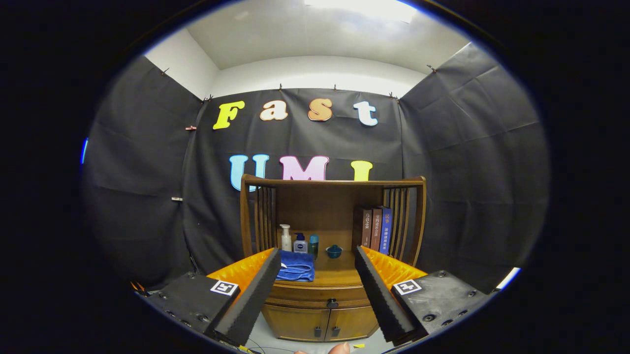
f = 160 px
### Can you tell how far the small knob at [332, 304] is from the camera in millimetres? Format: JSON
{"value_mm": 369}

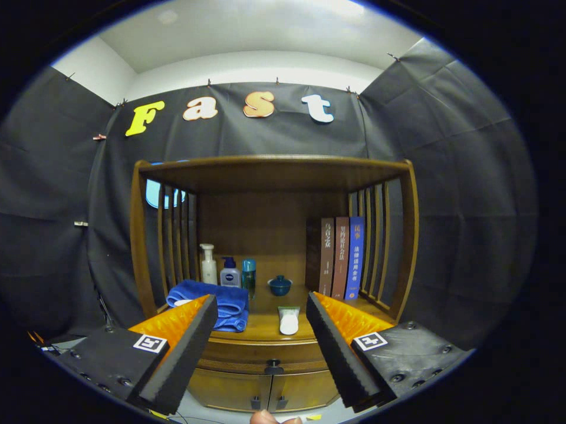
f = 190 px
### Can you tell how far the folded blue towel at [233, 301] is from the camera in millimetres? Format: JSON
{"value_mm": 369}

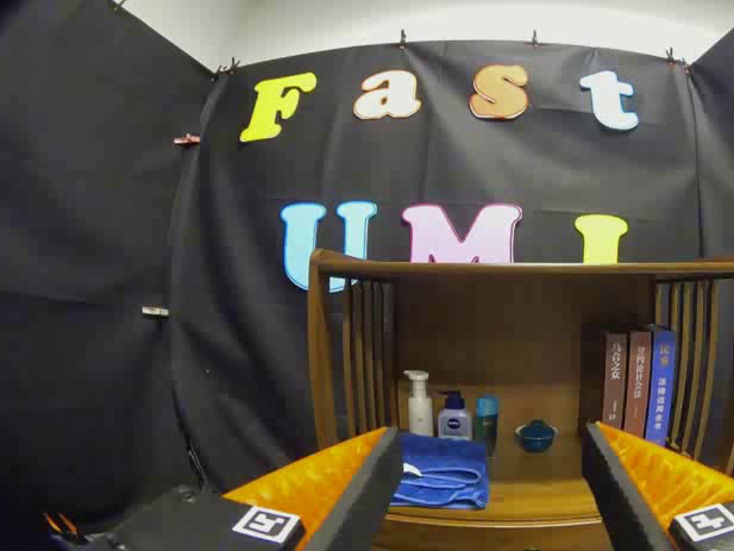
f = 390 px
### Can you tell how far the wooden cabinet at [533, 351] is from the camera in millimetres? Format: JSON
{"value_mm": 705}

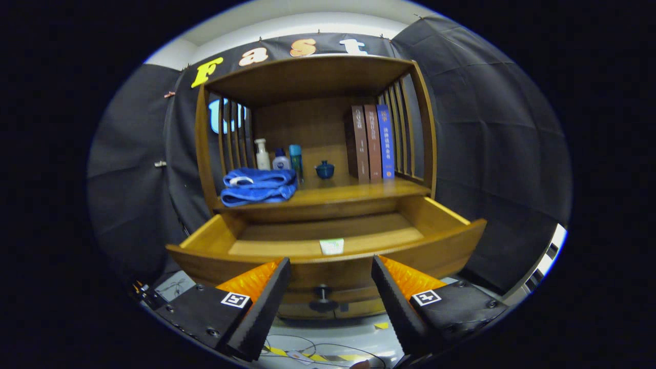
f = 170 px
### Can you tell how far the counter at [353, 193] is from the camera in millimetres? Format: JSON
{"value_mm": 385}

